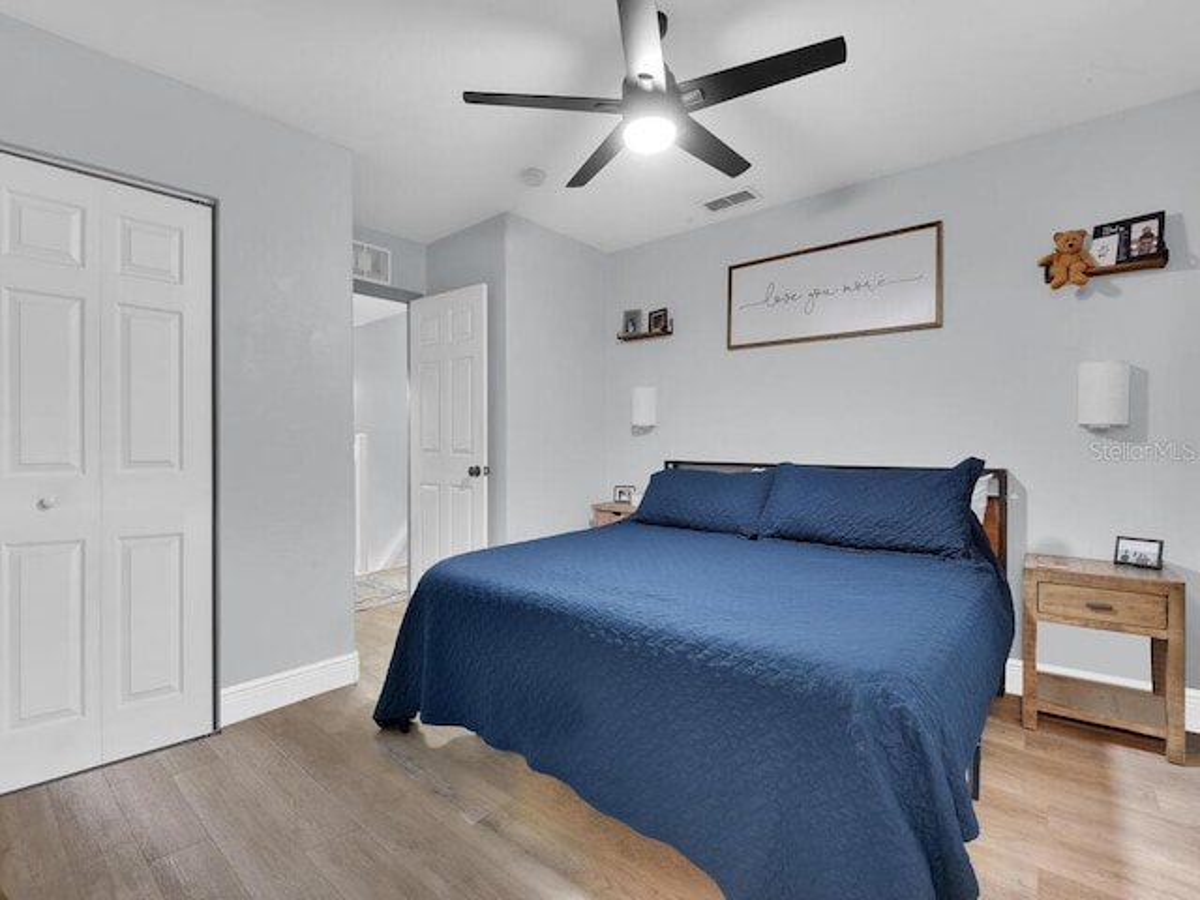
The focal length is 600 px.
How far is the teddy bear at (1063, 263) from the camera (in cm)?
259.0
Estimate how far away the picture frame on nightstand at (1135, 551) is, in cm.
242.6
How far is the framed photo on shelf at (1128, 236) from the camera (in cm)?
248.0
